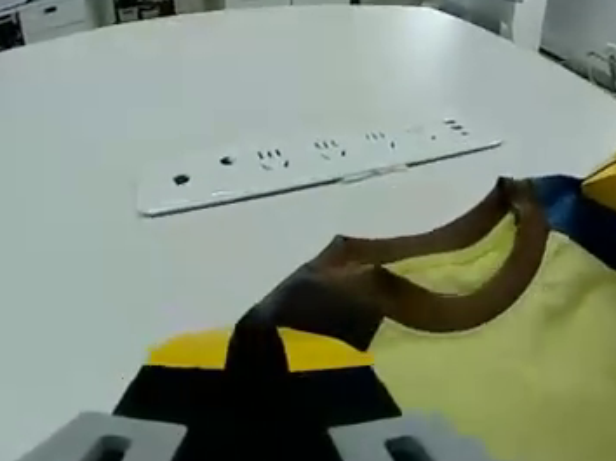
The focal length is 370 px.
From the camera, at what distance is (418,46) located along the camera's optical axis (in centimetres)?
49.3

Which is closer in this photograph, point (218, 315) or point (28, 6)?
point (218, 315)

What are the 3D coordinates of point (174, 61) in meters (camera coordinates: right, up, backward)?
(-0.157, 0.201, -0.386)

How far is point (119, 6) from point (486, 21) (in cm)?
382.7

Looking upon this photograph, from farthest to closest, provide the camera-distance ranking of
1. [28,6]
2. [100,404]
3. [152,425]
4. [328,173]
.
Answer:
[28,6] > [328,173] > [100,404] > [152,425]

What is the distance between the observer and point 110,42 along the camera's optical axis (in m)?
0.465

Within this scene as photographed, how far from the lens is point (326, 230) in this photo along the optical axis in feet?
0.647

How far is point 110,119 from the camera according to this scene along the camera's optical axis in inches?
10.82

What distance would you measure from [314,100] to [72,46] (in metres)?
0.463

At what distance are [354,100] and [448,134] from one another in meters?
0.094

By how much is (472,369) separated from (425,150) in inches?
6.84

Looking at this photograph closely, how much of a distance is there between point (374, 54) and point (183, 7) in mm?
4131

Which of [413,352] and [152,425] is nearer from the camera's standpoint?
[152,425]

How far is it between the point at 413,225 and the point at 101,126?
0.834ft

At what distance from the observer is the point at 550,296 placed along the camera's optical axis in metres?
0.163

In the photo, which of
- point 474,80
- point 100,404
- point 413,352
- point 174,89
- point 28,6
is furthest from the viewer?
point 28,6

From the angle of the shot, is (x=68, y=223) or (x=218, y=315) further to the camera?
(x=68, y=223)

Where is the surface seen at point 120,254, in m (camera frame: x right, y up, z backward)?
(-0.095, -0.015, -0.171)

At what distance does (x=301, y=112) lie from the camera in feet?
0.976

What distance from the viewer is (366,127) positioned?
28.3cm

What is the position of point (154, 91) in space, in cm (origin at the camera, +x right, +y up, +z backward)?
(-15.0, 13.6, -32.0)

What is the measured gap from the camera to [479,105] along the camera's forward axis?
341mm

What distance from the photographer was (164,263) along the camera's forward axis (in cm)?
17.1
